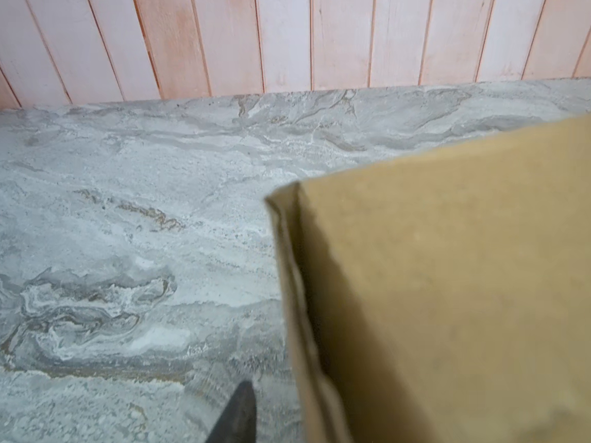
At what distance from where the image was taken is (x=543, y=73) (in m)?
0.45

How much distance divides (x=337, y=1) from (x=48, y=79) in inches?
14.82

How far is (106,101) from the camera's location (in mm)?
467

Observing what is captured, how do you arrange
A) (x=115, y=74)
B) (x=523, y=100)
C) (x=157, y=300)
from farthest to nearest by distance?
(x=115, y=74), (x=523, y=100), (x=157, y=300)

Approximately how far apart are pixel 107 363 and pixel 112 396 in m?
0.02

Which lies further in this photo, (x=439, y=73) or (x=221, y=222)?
(x=439, y=73)

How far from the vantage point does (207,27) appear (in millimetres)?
413

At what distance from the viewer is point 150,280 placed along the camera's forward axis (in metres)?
0.25

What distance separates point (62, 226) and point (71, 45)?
0.26 meters

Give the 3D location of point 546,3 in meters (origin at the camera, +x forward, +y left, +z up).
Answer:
(0.397, -0.308, 0.250)

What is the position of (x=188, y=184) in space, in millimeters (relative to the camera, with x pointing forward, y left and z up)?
(324, 98, 33)

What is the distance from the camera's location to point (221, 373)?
0.660 ft

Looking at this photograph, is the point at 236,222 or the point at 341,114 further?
the point at 341,114

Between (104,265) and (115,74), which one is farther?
(115,74)

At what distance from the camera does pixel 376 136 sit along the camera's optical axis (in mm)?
364

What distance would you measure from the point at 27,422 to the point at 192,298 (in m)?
0.10

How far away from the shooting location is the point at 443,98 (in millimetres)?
418

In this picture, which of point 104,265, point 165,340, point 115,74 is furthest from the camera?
point 115,74

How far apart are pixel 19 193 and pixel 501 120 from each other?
49.6 centimetres

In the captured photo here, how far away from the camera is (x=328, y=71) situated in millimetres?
446

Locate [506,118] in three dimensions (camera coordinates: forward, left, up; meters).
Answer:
(0.377, -0.240, 0.110)

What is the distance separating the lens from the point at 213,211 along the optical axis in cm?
29.6

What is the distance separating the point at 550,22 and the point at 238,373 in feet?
1.70
